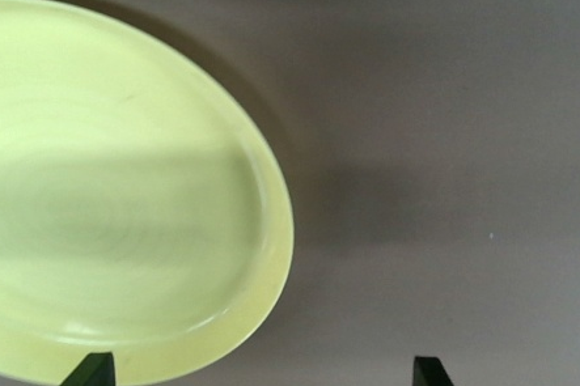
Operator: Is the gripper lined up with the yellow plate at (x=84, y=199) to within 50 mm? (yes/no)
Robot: no
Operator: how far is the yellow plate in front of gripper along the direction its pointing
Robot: 54 mm
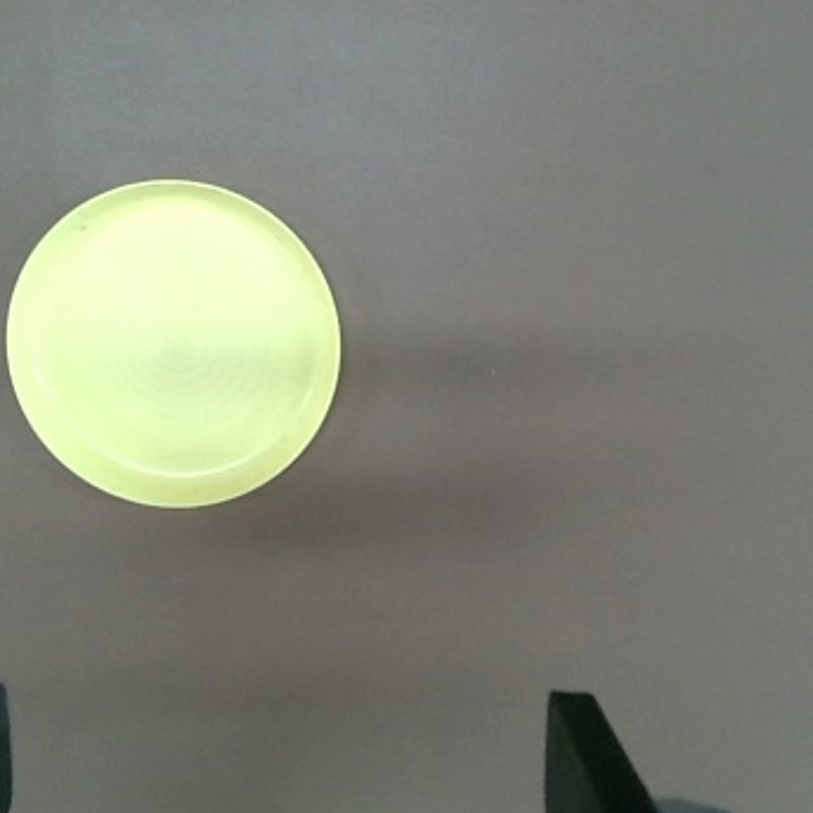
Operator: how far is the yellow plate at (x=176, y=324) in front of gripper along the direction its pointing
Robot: 371 mm
